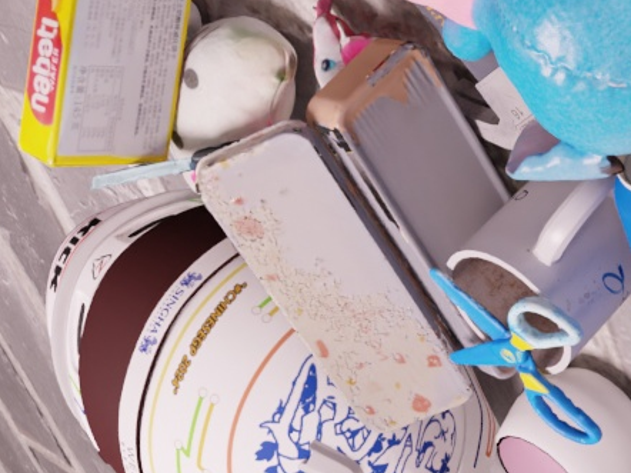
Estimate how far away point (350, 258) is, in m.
0.72
